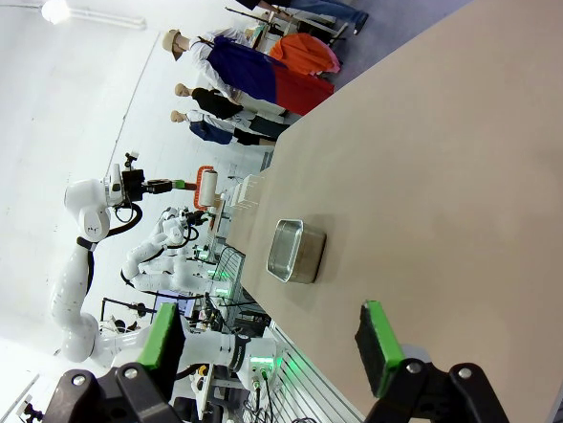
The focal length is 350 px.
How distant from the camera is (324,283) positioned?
2.052 feet

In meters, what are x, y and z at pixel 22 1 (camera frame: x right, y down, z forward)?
(-3.634, -3.015, 3.213)

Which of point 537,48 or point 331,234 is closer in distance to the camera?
point 537,48

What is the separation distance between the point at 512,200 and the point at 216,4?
4477 millimetres

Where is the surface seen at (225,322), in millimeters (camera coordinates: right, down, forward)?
(-364, 718, 2139)

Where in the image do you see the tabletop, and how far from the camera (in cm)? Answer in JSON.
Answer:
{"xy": [447, 158], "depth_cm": 39.8}

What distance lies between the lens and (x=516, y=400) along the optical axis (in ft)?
0.696

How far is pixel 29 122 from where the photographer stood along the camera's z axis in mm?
3596

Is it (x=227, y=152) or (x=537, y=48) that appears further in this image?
(x=227, y=152)

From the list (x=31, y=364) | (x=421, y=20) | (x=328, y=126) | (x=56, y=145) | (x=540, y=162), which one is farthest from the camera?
(x=56, y=145)

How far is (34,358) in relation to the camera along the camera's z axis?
3185 mm

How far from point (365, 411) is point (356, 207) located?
33.7 centimetres

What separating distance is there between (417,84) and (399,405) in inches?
20.63

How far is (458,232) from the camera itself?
351 mm

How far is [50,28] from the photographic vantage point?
11.602 feet

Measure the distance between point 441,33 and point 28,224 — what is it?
4854mm

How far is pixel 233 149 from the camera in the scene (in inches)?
215.65

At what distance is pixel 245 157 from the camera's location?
5.598 meters
